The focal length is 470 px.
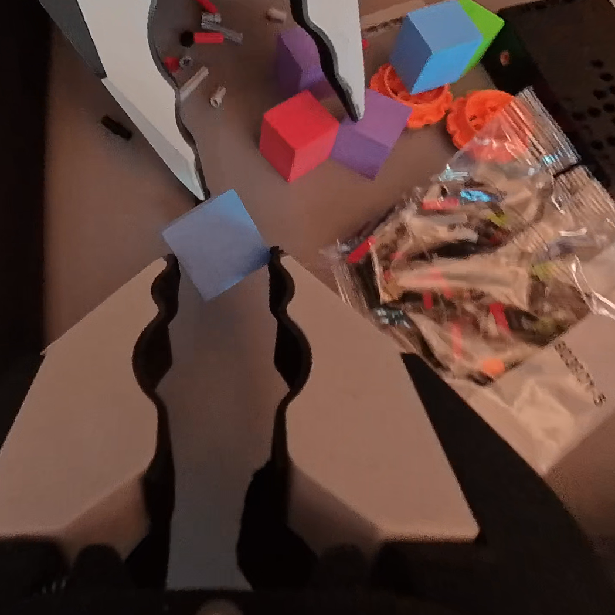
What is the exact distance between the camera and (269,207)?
22.1cm

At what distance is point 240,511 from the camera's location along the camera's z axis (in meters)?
0.177

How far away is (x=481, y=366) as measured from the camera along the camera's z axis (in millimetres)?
209

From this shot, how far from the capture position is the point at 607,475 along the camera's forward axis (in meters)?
0.210

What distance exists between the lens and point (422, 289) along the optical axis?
214 mm

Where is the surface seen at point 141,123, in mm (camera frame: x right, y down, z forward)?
(-66, -72, 174)

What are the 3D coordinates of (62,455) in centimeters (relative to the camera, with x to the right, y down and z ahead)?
(-3.8, 2.2, 6.7)

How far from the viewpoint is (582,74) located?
0.246 meters

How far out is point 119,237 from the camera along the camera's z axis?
202 millimetres

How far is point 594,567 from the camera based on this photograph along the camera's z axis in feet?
0.220

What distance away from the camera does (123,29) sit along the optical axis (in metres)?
0.151
